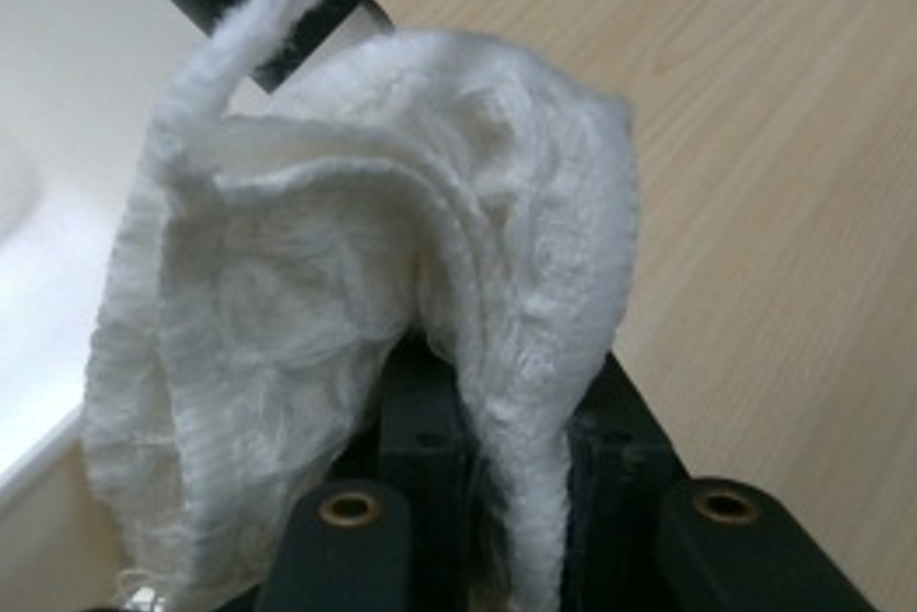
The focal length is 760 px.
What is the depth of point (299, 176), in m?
0.09
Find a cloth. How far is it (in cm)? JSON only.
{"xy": [411, 201], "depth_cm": 8.7}
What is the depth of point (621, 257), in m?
0.08
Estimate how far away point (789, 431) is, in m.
0.23
